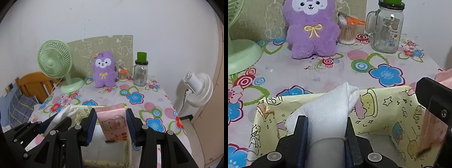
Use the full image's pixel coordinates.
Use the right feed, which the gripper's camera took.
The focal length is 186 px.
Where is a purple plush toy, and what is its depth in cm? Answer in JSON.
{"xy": [310, 19], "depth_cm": 44.0}
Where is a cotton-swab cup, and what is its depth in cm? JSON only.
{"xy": [347, 31], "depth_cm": 51.2}
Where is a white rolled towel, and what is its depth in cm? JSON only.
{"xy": [331, 113], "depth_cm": 10.8}
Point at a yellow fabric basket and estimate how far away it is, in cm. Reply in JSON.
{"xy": [383, 104], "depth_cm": 23.1}
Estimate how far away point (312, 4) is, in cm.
44.6
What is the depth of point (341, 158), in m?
0.085
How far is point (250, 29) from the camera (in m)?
0.552
